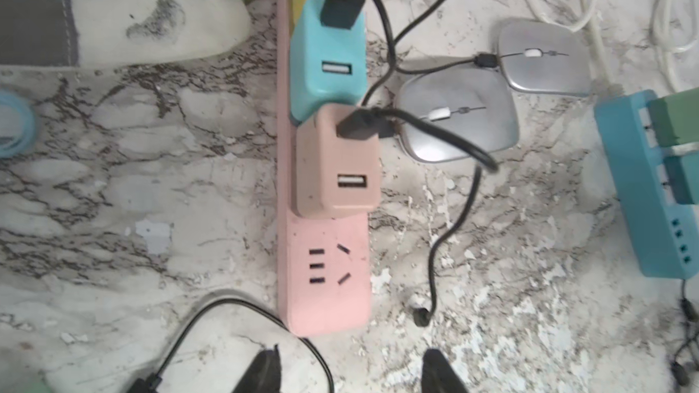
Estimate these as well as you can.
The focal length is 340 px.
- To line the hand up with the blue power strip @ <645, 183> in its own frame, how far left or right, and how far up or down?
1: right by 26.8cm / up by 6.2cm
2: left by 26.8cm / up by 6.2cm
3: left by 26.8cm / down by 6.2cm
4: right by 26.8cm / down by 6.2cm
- 4
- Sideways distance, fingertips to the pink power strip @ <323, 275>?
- Left by 1.0cm.
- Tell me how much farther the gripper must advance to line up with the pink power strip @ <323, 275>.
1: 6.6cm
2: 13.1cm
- 1
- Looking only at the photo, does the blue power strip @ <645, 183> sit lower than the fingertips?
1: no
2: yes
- 1
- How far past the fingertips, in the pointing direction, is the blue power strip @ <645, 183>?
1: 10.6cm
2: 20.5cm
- 2
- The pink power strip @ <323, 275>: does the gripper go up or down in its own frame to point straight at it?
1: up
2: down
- 2
